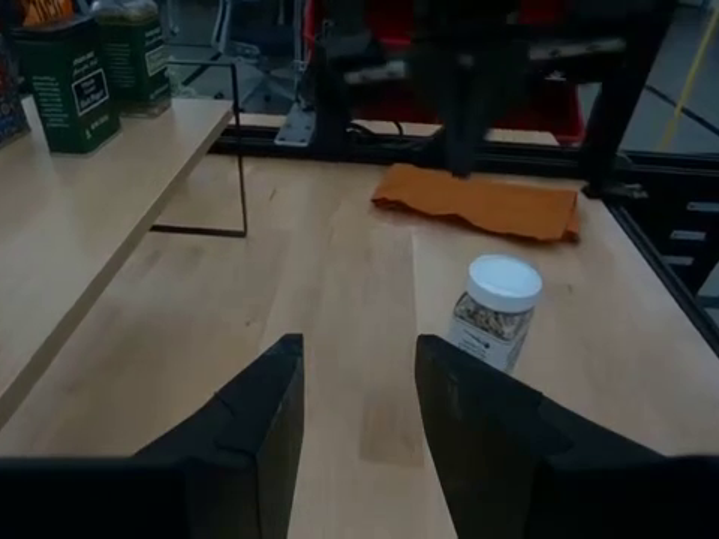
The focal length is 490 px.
Not the pixel distance, the real one: how far is the spot at (513, 358) from the spot at (652, 370)? -> About 15.5 cm
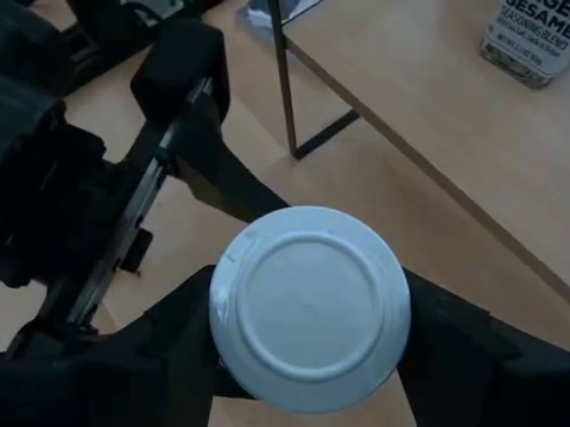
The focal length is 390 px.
Not the pixel distance, the real one: how far is the spot at (464, 214) from the spot at (405, 374)? -> About 28.0 cm
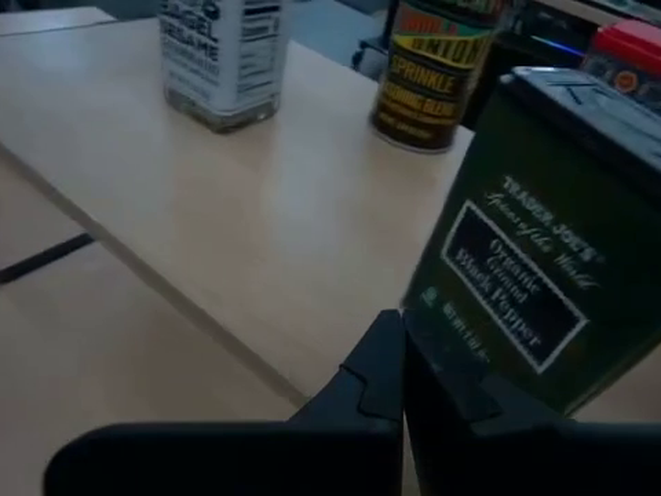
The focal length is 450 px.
Not the pixel distance, the real one: how far is the spot at (654, 123) from the spot at (292, 291)? -> About 10.6 cm
